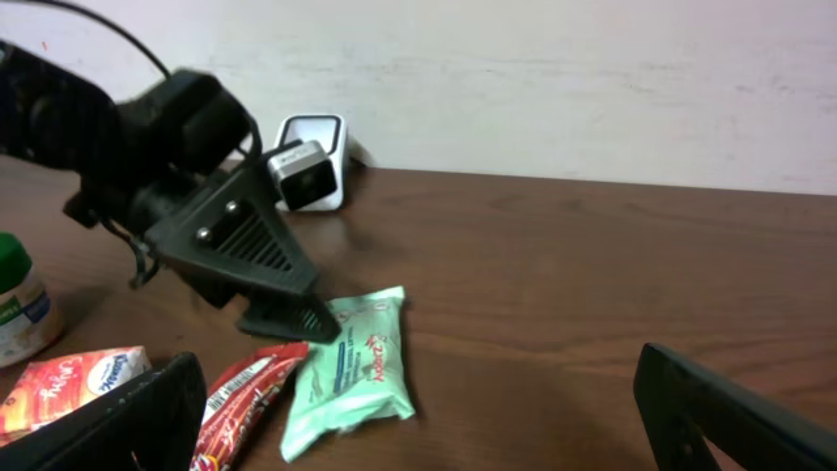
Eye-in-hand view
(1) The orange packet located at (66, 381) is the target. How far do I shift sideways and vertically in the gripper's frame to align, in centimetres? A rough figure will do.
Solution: Move 23 centimetres to the left and 13 centimetres down.
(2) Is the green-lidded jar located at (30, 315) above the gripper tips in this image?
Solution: Yes.
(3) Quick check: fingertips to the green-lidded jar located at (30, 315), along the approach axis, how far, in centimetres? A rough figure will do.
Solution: Close to 19 centimetres.
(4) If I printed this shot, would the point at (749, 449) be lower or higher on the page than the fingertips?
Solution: In the shot, the point at (749, 449) appears lower than the fingertips.
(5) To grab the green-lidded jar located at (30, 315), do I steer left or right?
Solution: That's left.
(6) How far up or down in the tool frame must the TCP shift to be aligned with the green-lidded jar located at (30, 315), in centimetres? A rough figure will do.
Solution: You'd move 11 centimetres down.
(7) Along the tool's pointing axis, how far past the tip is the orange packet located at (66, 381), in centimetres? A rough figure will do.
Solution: That'd be 13 centimetres.
